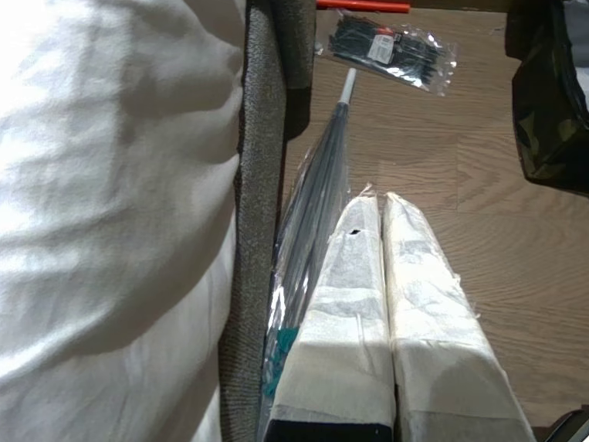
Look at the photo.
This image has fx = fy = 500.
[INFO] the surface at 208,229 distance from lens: 13.2 inches
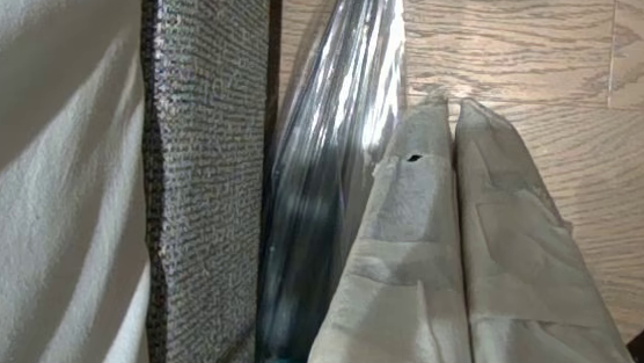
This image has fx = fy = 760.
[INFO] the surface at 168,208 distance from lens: 12.4 inches
